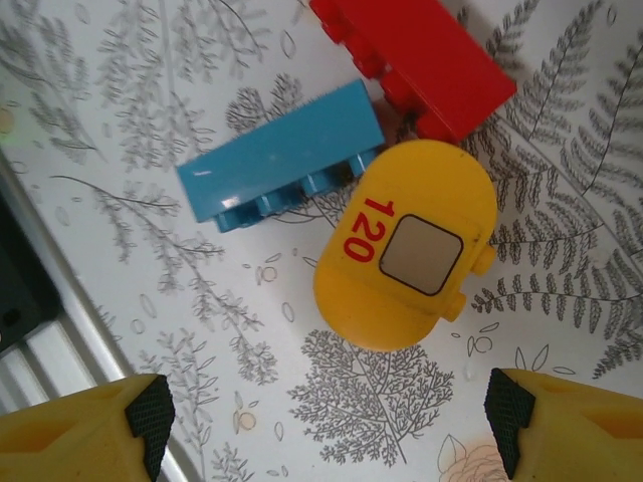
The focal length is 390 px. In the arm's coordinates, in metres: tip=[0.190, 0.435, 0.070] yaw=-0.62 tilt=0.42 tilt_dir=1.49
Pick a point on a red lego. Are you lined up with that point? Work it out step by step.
Red lego: at (436, 74)
Spot straight below the gripper: (346, 353)
Error right in the image ≈ 0.025 m
Error up in the image ≈ 0.078 m
Image right, in the arm's axes = (cos(yaw), sin(yaw)) = (cos(-0.62), sin(-0.62)) = (0.814, -0.581)
Image up, in the arm's axes = (-sin(yaw), cos(yaw)) = (0.581, 0.814)
Move = error right · image right + error up · image up = 0.025 · (0.814, -0.581) + 0.078 · (0.581, 0.814) = (0.066, 0.049) m
Target = tip + move = (0.190, 0.435) + (0.066, 0.049) = (0.256, 0.484) m
Length of the move = √(0.066² + 0.049²) = 0.082 m
Lined up (within 0.02 m)? 0.082 ≥ 0.02, so no
